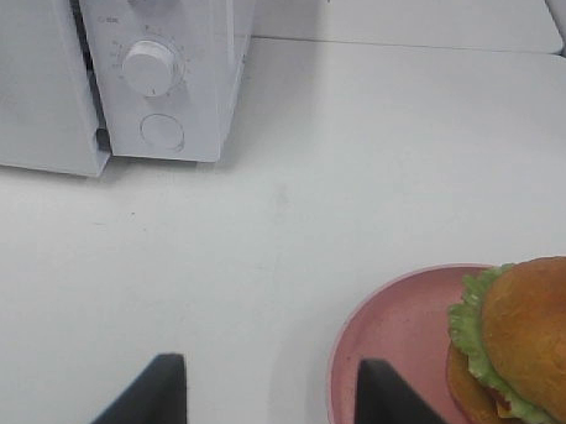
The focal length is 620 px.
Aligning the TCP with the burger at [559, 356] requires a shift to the right.
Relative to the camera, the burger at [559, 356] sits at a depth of 29.9 cm.
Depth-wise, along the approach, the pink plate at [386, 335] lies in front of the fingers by 25.9 cm.
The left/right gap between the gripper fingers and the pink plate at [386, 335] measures 7.9 cm to the right.
